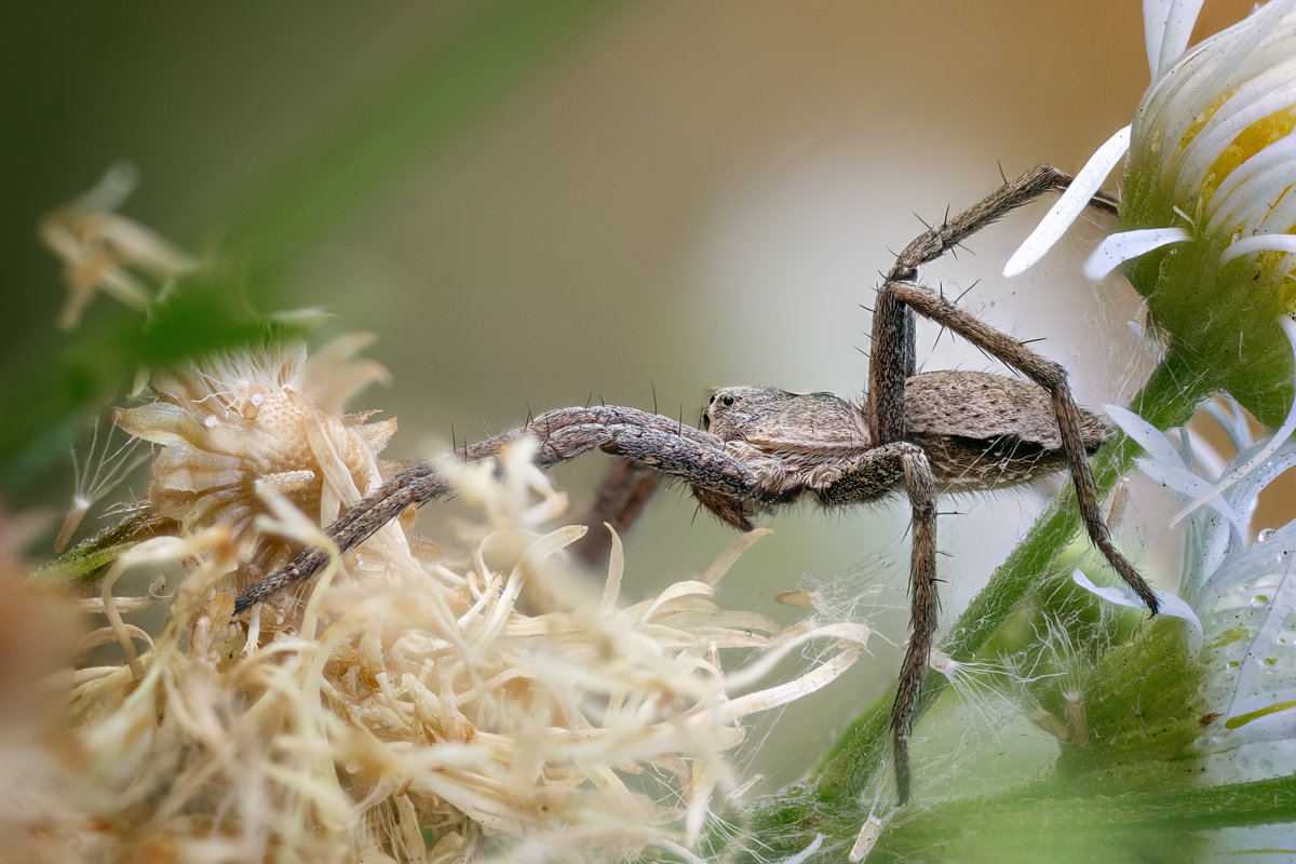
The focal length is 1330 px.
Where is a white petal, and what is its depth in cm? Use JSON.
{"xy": [1069, 203], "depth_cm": 3.3}
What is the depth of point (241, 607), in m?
0.03
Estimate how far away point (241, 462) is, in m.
0.03
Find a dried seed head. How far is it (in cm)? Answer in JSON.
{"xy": [261, 440], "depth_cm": 2.9}
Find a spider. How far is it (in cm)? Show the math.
Location: (831, 443)
Edges: (234, 605), (1096, 417)
Size in pixels = √((1096 − 234)² + (605 − 417)²) = 882 px
Physical size ≈ 2.6 cm
Distance from the camera = focal length × physical size / size in pixels = 1330 × 2.6 / 882 = 3.9 cm
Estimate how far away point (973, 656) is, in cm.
3.1
